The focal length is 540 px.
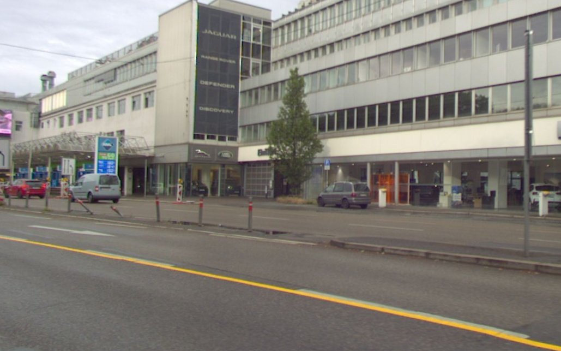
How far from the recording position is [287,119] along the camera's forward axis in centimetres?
4247

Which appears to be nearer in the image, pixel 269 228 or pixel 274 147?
pixel 269 228

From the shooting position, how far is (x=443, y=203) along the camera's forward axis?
123 ft

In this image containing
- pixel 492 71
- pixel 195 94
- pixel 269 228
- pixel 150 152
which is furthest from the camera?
pixel 150 152

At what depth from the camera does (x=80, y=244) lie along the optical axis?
42.1ft

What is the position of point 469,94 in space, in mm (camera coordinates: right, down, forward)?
(11907, -4991, 33138)

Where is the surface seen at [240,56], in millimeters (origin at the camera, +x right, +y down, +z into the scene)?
(-4071, -12130, 57498)

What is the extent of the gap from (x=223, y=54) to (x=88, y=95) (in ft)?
104

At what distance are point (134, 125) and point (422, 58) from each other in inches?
1568

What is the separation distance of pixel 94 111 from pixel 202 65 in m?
29.2

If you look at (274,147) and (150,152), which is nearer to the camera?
(274,147)

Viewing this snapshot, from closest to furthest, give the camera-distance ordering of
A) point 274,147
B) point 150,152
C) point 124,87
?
point 274,147
point 150,152
point 124,87

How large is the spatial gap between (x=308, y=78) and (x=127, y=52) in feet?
104

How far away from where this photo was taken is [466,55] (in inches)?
1433

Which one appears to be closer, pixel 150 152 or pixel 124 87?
pixel 150 152

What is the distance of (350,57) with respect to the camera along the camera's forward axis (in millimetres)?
41587

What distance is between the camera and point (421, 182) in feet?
177

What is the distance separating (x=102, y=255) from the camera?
10.7m

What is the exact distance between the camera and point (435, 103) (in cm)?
3662

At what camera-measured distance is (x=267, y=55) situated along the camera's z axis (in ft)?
193

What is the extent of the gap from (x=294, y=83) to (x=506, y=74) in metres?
17.4

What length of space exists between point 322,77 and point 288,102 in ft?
21.1

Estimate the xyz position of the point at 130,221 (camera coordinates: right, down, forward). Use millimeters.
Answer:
(-5139, 1543, 19545)
